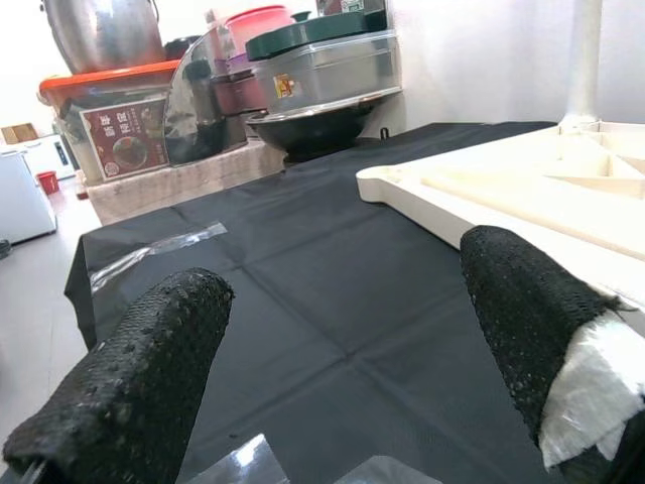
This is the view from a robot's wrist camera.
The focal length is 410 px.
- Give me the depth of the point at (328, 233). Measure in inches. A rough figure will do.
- Roughly 18 inches.
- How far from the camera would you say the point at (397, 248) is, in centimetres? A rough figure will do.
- Close to 40 centimetres.
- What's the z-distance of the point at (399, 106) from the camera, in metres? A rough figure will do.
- I'd estimate 1.09 metres.
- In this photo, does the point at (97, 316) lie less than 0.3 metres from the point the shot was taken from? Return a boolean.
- False
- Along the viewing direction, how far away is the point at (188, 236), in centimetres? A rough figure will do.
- The depth is 54 centimetres.
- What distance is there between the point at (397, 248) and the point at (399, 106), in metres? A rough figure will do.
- roughly 0.78 metres
